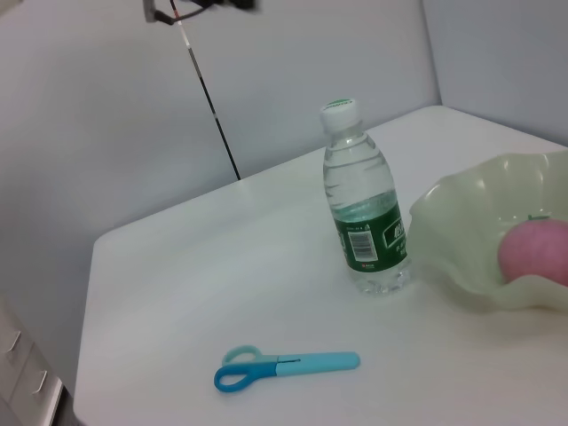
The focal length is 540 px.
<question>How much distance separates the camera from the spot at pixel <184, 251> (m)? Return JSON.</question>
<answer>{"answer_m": 0.70}</answer>
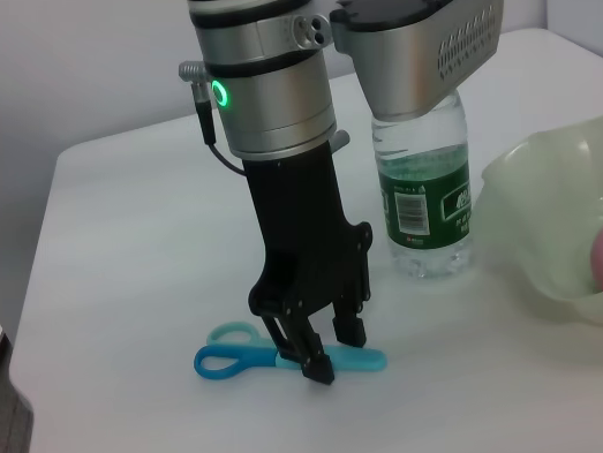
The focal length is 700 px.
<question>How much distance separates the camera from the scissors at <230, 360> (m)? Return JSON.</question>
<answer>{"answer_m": 0.45}</answer>
